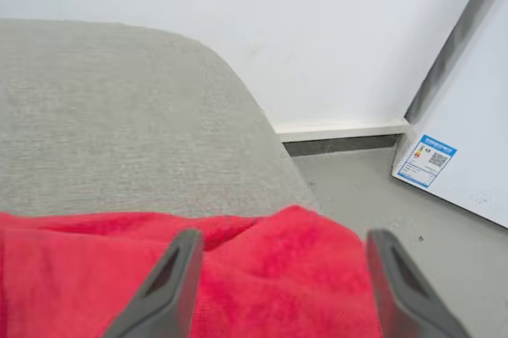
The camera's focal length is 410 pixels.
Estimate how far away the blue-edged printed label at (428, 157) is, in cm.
82.8
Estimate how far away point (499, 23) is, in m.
0.641
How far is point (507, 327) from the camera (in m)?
0.760
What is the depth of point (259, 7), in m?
0.602
